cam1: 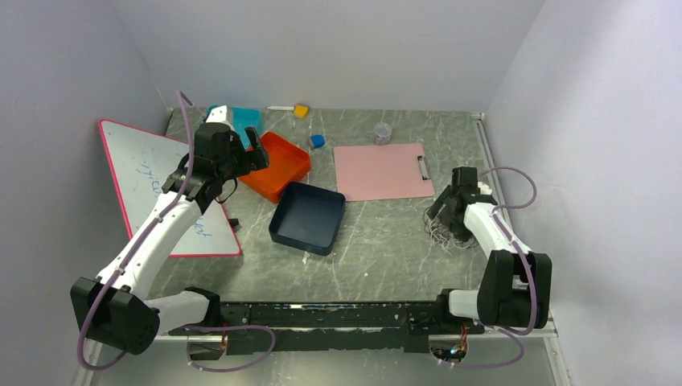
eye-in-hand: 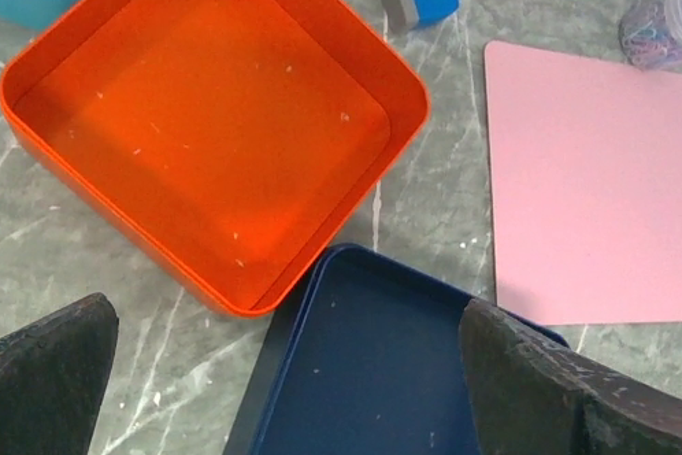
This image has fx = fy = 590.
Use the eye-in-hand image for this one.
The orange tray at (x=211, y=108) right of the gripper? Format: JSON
{"value": false}
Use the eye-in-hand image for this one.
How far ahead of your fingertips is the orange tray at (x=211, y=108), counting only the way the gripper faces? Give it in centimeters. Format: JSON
{"value_cm": 21.9}
